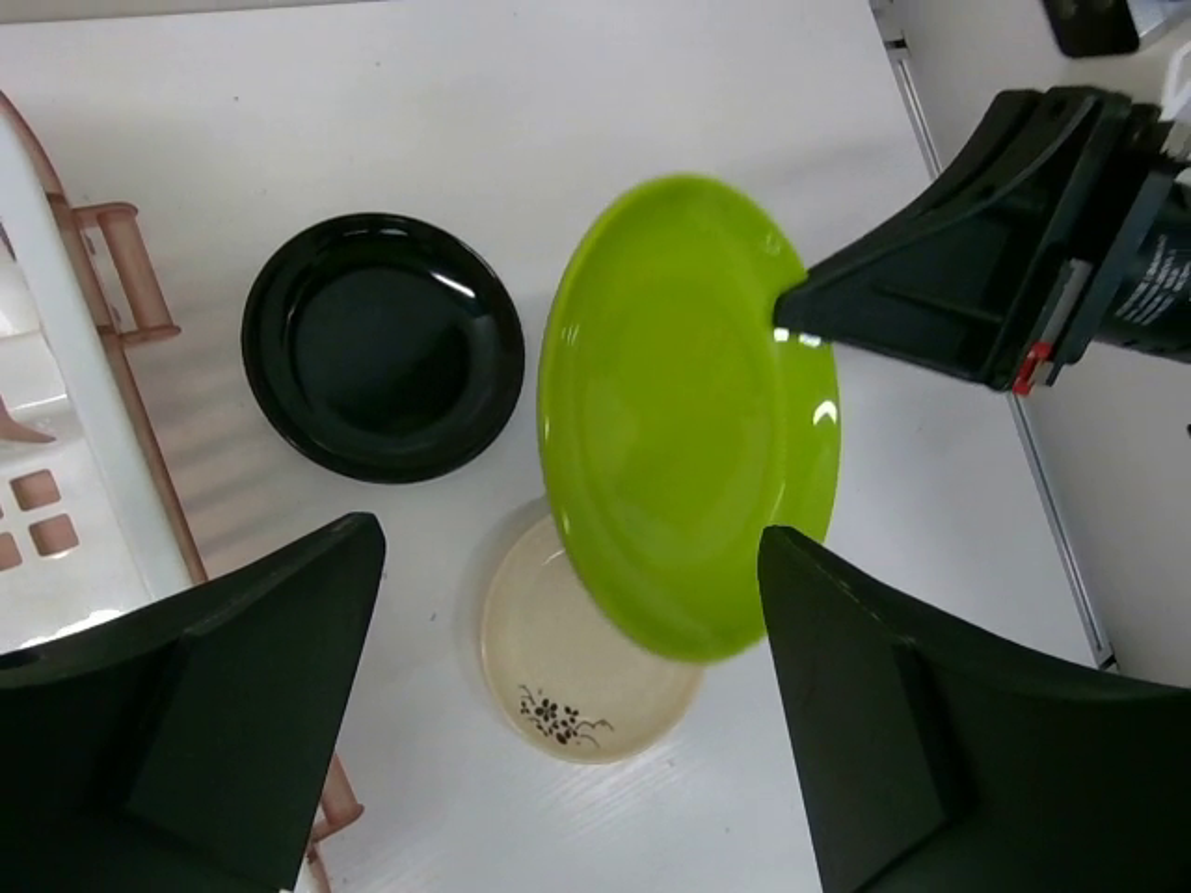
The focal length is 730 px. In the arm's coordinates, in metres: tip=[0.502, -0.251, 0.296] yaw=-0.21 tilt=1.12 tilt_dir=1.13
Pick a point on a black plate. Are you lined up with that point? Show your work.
Black plate: pixel (382, 343)
Going straight down, the gripper lands at: (363, 568)
Gap right in the image ≈ 0.000 m
Gap up in the image ≈ 0.123 m
Image right, in the arm's axes = (cos(yaw), sin(yaw)) = (cos(-0.21), sin(-0.21)) = (0.978, -0.208)
Image up, in the arm's axes = (-sin(yaw), cos(yaw)) = (0.208, 0.978)
Move = gap right · image right + gap up · image up = 0.000 · (0.978, -0.208) + 0.123 · (0.208, 0.978) = (0.026, 0.120) m
Goal = tip + move = (0.502, -0.251) + (0.026, 0.120) = (0.528, -0.131) m
Distance to move = √(0.026² + 0.120²) = 0.123 m
Lined up (within 0.02 m)? 0.123 ≥ 0.02, so no
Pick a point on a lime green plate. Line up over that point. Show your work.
Lime green plate: pixel (689, 417)
Going straight down, the gripper lands at: (363, 568)
Gap right in the image ≈ 0.075 m
Gap up in the image ≈ 0.048 m
Image right, in the arm's axes = (cos(yaw), sin(yaw)) = (cos(-0.21), sin(-0.21)) = (0.978, -0.208)
Image up, in the arm's axes = (-sin(yaw), cos(yaw)) = (0.208, 0.978)
Move = gap right · image right + gap up · image up = 0.075 · (0.978, -0.208) + 0.048 · (0.208, 0.978) = (0.083, 0.031) m
Goal = tip + move = (0.502, -0.251) + (0.083, 0.031) = (0.585, -0.220) m
Distance to move = √(0.083² + 0.031²) = 0.089 m
Lined up already (within 0.02 m)? 0.089 ≥ 0.02, so no
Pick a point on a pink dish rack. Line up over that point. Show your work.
Pink dish rack: pixel (97, 534)
Going straight down, the gripper lands at: (363, 568)
Gap right in the image ≈ -0.121 m
Gap up in the image ≈ 0.012 m
Image right, in the arm's axes = (cos(yaw), sin(yaw)) = (cos(-0.21), sin(-0.21)) = (0.978, -0.208)
Image up, in the arm's axes = (-sin(yaw), cos(yaw)) = (0.208, 0.978)
Move = gap right · image right + gap up · image up = -0.121 · (0.978, -0.208) + 0.012 · (0.208, 0.978) = (-0.116, 0.037) m
Goal = tip + move = (0.502, -0.251) + (-0.116, 0.037) = (0.386, -0.214) m
Distance to move = √((-0.116)² + 0.037²) = 0.122 m
Lined up already (within 0.02 m)? 0.122 ≥ 0.02, so no
